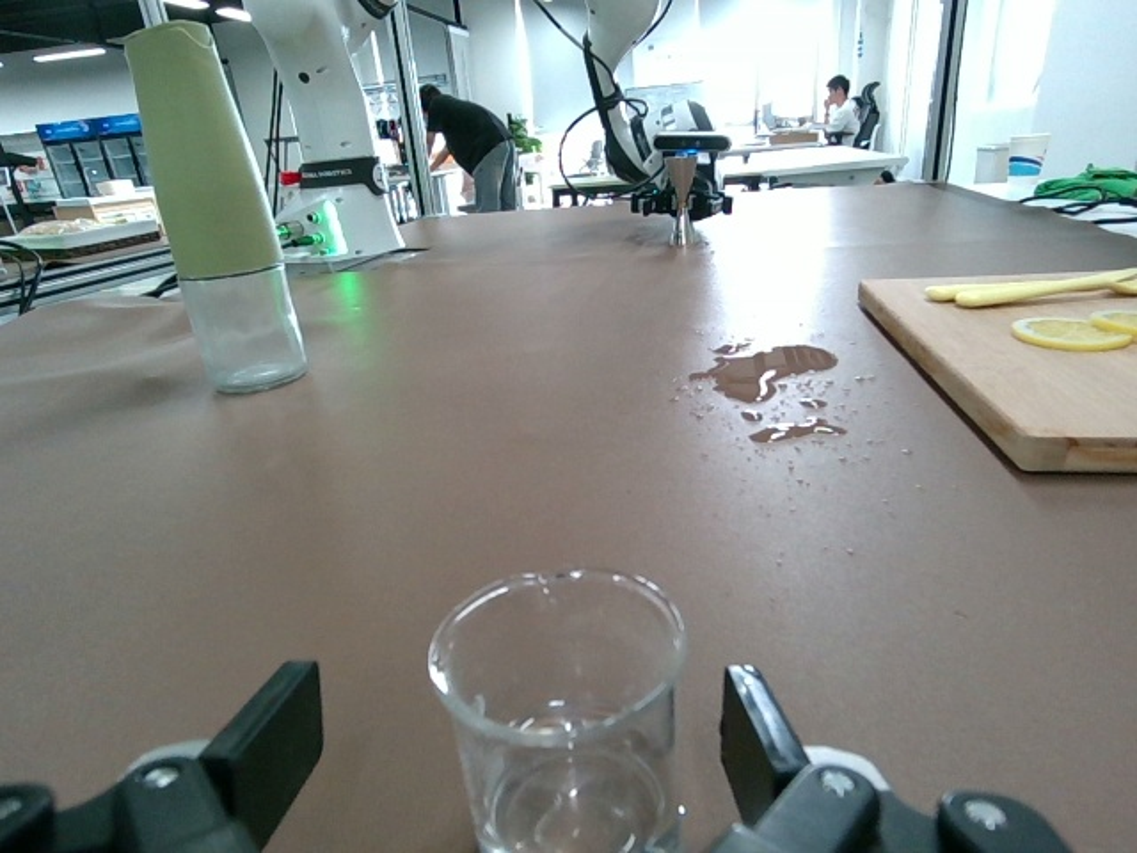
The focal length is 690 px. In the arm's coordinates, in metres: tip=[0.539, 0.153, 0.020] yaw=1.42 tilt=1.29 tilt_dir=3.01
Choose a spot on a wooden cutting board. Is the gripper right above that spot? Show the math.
Wooden cutting board: at (1056, 409)
Where the gripper would land: (534, 719)
Offset right in the image ≈ 0.232 m
Offset up in the image ≈ 0.157 m
Image right, in the arm's axes = (cos(yaw), sin(yaw)) = (cos(1.42), sin(1.42)) = (0.150, 0.989)
Image up, in the arm's axes = (-sin(yaw), cos(yaw)) = (-0.989, 0.150)
Move = offset right · image right + offset up · image up = 0.232 · (0.150, 0.989) + 0.157 · (-0.989, 0.150) = (-0.120, 0.253) m
New position = tip + move = (0.539, 0.153) + (-0.120, 0.253) = (0.419, 0.406) m
Length of the move = √((-0.120)² + 0.253²) = 0.280 m
Lined up (within 0.02 m)? 0.280 ≥ 0.02, so no
